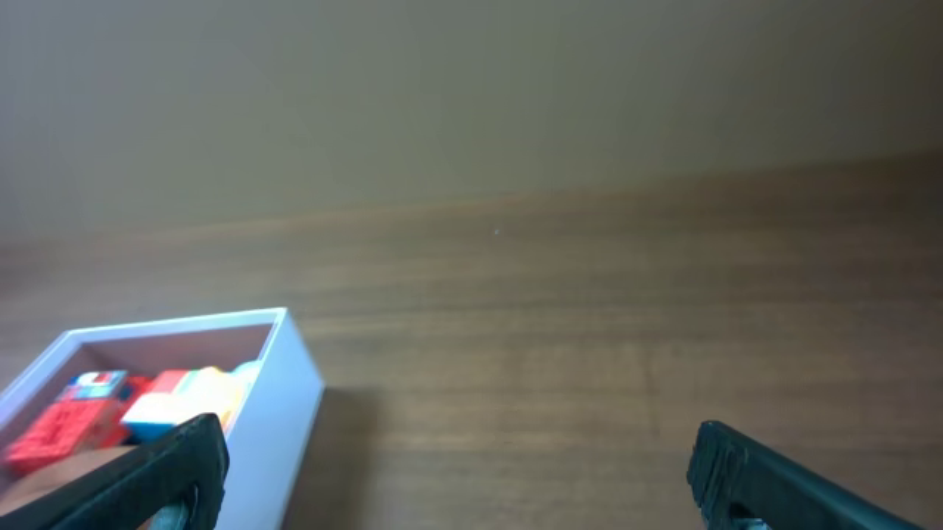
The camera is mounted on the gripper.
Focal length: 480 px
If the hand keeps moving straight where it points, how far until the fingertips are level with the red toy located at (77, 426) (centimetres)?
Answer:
17.6cm.
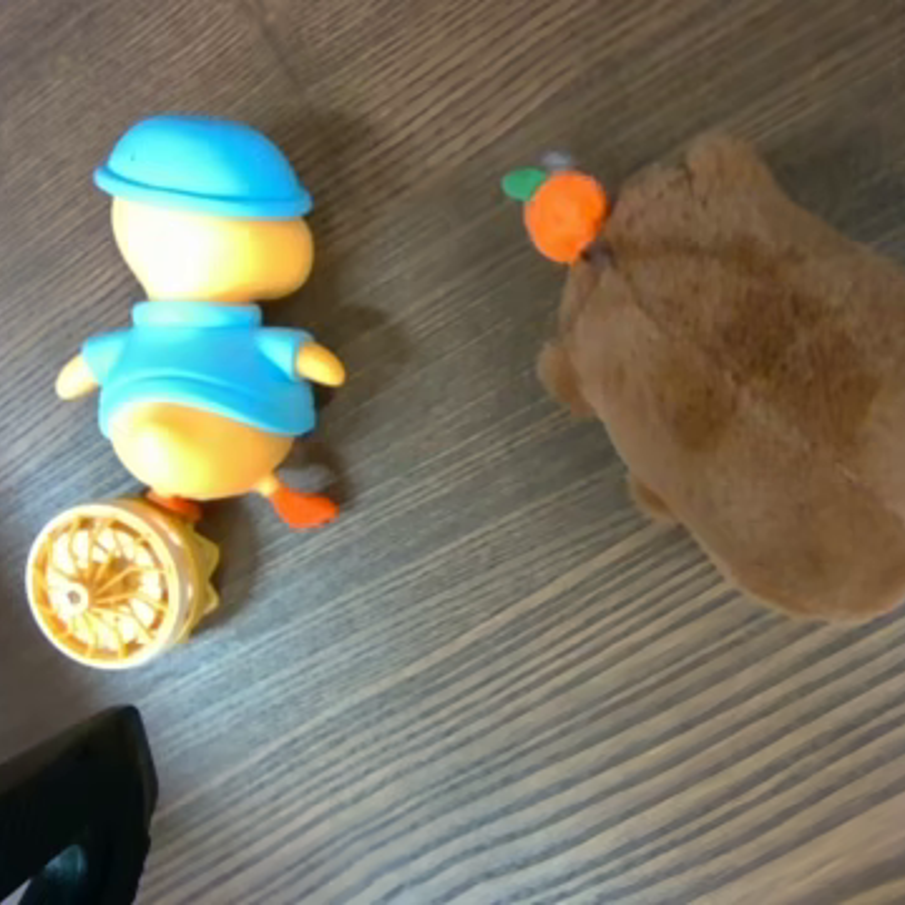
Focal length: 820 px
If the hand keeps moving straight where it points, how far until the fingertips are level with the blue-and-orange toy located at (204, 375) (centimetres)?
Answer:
12.6cm.
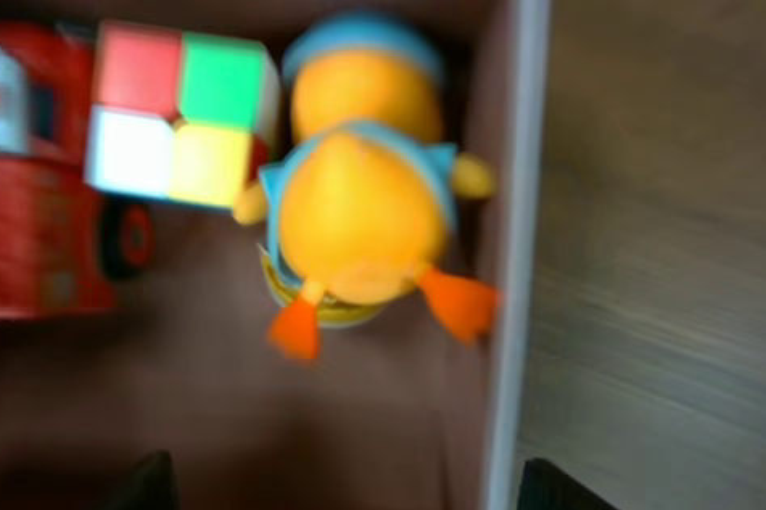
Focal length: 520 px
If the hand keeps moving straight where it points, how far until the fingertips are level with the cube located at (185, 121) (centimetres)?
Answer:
9.4cm.
